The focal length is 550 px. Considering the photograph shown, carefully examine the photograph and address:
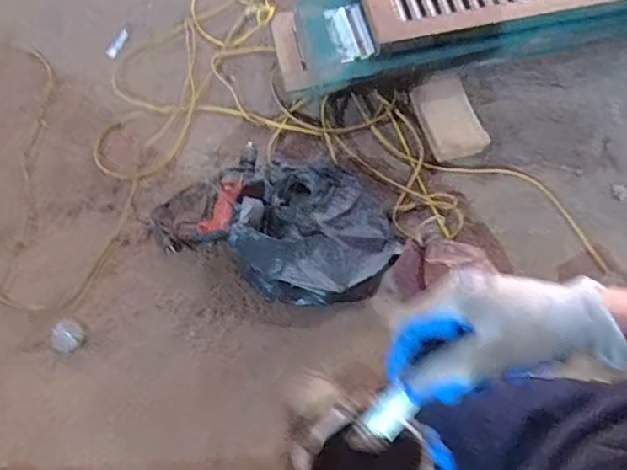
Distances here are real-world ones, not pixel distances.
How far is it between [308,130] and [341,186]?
22.4 cm

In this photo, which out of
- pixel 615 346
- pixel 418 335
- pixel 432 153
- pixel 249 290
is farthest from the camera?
pixel 432 153

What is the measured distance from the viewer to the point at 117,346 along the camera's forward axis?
4.431 feet

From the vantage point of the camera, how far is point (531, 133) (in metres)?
1.606

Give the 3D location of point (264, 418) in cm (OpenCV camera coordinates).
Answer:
(-11.4, 42.4, 128.2)

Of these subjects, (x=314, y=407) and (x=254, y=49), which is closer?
(x=314, y=407)

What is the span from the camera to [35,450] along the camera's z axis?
1248mm

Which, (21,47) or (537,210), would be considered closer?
(537,210)

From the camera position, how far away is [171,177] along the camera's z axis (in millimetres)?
1520

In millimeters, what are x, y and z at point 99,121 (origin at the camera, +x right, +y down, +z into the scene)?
(-617, -326, 1596)

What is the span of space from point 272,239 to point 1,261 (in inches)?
28.65

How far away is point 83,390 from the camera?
1.306 m

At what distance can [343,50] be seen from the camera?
1499 millimetres

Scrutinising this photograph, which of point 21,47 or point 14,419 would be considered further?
point 21,47

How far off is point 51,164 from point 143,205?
30.2 centimetres

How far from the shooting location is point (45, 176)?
5.024ft

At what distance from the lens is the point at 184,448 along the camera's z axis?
1.280 m

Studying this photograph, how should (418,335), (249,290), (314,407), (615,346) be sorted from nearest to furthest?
(615,346)
(418,335)
(314,407)
(249,290)

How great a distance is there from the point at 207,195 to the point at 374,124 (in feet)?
1.726

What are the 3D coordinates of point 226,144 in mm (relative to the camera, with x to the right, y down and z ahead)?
(-253, -262, 1606)

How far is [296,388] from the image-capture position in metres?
1.229

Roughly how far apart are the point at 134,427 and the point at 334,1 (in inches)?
49.20

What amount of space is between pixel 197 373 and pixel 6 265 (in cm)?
58.1
